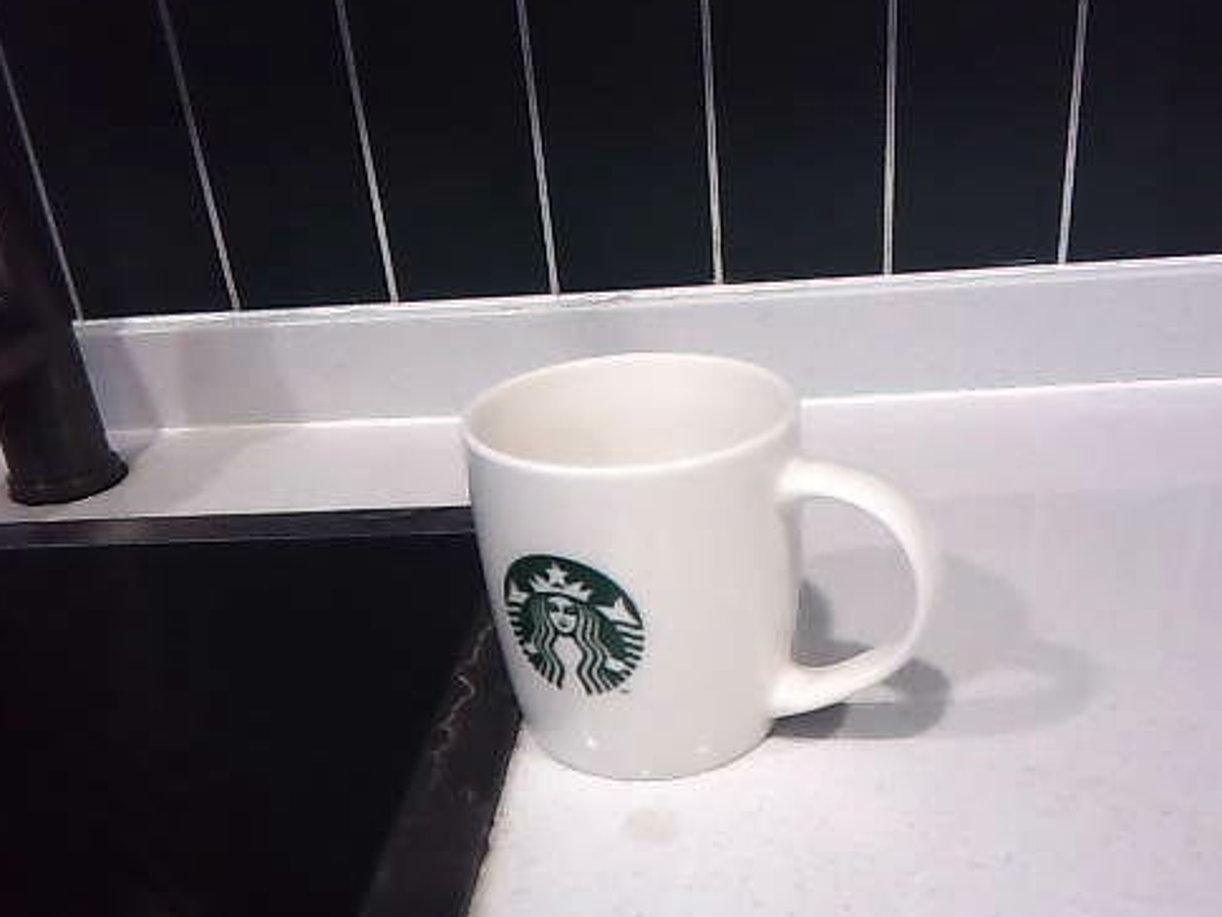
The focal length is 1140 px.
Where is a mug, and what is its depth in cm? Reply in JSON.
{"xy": [641, 482], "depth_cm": 25.9}
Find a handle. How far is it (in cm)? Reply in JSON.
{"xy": [802, 689], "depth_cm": 29.9}
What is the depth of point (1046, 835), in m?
0.27
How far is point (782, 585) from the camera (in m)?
0.29
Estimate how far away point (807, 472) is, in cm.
27.5
